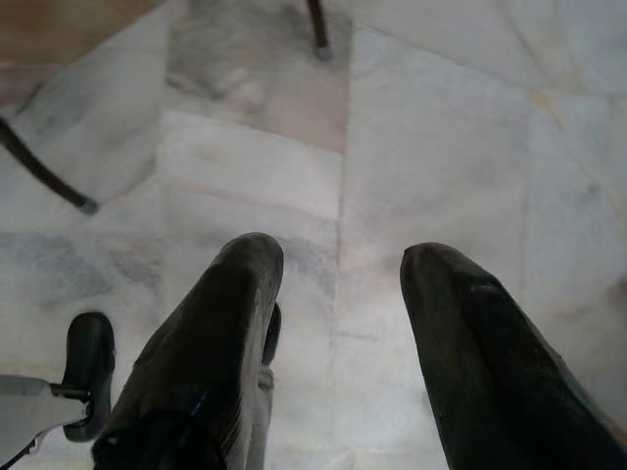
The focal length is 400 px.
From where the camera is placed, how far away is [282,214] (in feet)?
2.200

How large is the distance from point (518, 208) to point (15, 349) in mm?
880

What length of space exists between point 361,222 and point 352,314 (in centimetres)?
15.7

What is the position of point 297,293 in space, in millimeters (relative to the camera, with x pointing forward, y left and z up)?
(666, 24, -101)

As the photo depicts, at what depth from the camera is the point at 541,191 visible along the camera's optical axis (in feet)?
2.296

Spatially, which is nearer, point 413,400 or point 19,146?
point 19,146

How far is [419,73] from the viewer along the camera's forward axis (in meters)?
0.694

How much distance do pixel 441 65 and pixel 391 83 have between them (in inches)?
3.88

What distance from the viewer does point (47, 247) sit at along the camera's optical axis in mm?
650

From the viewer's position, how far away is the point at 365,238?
67.6 cm

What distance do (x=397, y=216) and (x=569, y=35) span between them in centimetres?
50.7

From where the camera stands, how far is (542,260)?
2.281 feet

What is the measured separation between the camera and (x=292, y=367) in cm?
66.2

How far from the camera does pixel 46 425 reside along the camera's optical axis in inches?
19.48

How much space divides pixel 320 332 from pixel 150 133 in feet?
1.449

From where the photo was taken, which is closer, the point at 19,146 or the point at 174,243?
the point at 19,146

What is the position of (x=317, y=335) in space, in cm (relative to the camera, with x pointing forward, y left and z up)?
(66.5, -1.0, -17.1)

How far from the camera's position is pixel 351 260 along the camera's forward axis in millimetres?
673

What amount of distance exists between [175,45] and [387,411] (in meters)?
0.721

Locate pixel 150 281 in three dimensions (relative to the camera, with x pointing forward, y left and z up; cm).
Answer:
(65.3, 26.7, -7.9)
